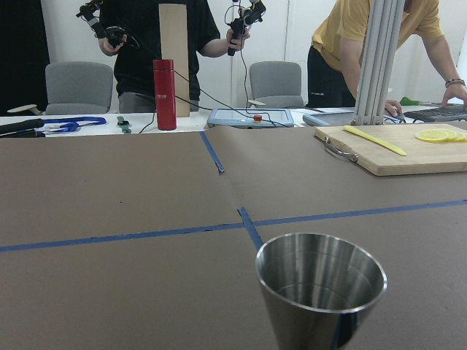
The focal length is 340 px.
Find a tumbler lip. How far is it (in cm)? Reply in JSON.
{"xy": [339, 311], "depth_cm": 10.8}
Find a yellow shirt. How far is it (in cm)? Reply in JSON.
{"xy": [346, 22], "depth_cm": 152.6}
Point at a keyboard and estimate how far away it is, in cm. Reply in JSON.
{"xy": [449, 113], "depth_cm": 140.1}
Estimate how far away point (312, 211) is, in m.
0.416
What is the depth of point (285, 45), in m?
2.603
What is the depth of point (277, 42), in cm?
258.2
